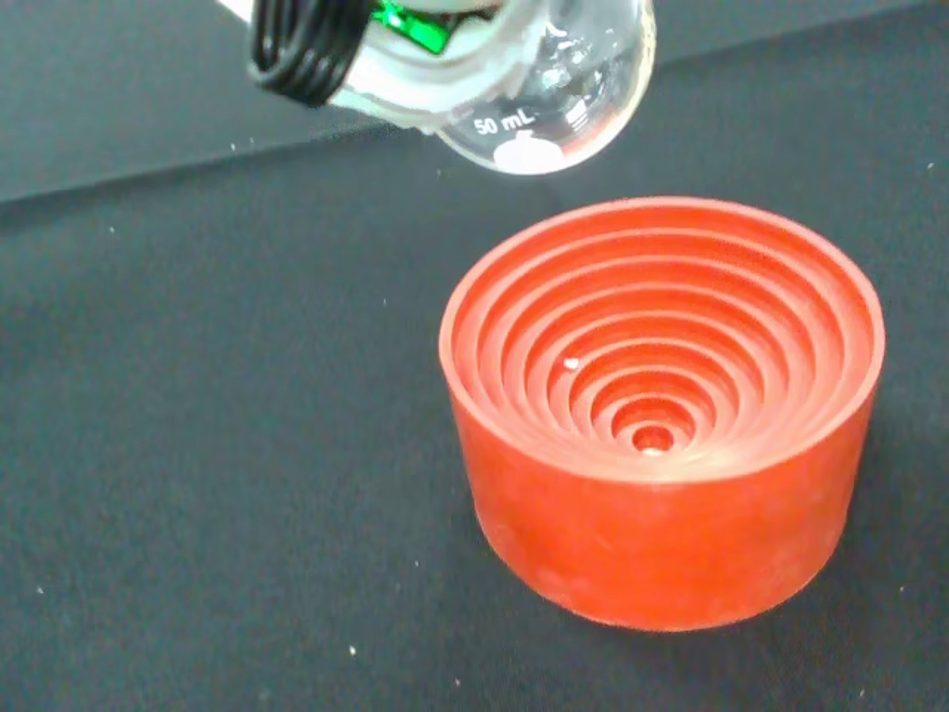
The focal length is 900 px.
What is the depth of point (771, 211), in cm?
30.6
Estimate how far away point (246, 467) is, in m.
0.252
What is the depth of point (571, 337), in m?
0.227
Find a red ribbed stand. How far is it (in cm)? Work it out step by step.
Pixel: (663, 362)
Edge pixels: (597, 619), (696, 199)
Size in pixels = sqrt((696 - 597)^2 + (619 - 199)^2) = 432 px
Real size ≈ 10.4 cm
Depth = focal length * real size / size in pixels = 900 * 10.4 / 432 = 21.7 cm
